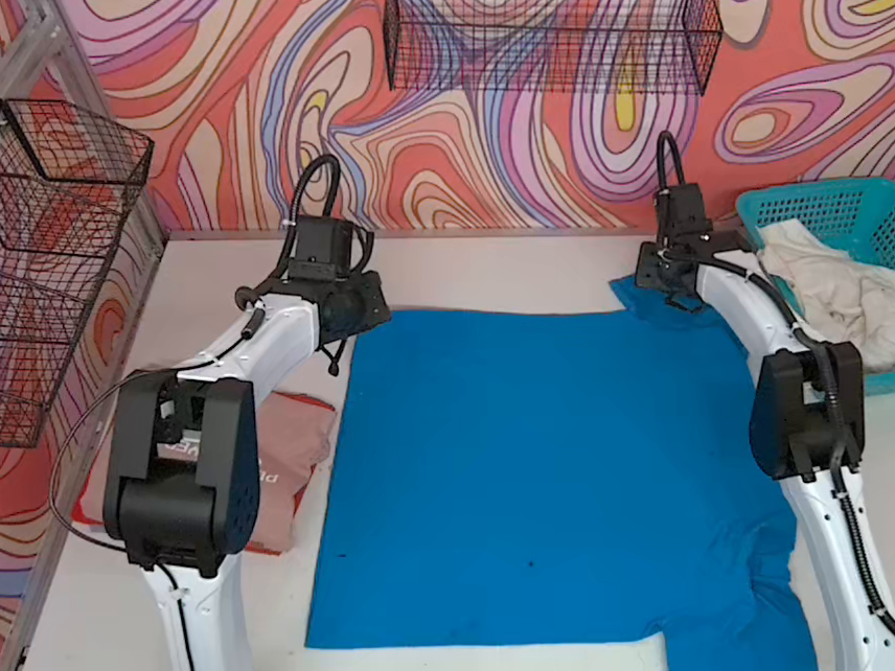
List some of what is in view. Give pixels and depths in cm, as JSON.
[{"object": "aluminium corner frame post", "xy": [88, 71], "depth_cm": 103.0}]
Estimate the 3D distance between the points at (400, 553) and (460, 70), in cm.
64.4
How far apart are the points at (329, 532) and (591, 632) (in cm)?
32.2
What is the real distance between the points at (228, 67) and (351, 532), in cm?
64.6
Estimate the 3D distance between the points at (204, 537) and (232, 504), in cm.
2.9
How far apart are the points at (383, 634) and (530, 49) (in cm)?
76.2
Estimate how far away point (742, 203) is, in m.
1.145
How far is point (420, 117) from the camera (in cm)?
112.5
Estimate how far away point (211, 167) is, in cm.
117.6
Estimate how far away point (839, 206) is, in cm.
119.5
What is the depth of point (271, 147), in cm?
116.0
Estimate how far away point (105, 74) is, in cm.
104.9
